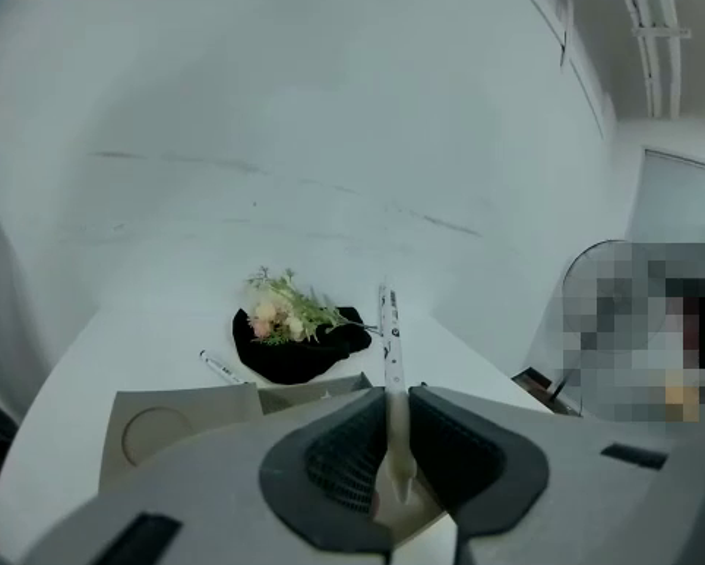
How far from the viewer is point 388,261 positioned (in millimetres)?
583

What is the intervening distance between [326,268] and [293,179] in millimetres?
211

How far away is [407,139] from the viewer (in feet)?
1.533

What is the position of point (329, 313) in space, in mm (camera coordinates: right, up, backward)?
(-53, -72, -507)

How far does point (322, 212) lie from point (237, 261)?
20.5 centimetres

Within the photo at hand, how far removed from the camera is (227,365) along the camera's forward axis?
1.174 ft

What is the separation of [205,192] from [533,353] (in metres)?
2.357

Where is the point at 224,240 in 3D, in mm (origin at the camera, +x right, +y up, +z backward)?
(-259, 82, -423)

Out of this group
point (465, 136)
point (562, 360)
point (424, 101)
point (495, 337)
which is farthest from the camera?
point (562, 360)

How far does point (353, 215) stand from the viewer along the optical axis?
0.500 metres

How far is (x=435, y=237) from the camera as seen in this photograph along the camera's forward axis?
611mm

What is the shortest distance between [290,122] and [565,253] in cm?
170.9

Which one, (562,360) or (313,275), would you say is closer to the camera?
(313,275)

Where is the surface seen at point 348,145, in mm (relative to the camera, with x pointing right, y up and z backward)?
(-16, 293, -434)

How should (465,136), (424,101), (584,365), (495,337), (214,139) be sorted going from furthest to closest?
1. (584,365)
2. (495,337)
3. (465,136)
4. (424,101)
5. (214,139)

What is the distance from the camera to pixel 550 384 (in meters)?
1.534

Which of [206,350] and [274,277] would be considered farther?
[274,277]

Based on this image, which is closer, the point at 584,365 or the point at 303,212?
the point at 303,212

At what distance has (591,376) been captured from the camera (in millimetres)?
1168

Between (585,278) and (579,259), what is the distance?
0.183m

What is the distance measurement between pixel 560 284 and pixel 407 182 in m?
1.610

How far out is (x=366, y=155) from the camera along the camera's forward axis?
455 millimetres

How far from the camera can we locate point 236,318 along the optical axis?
426 mm
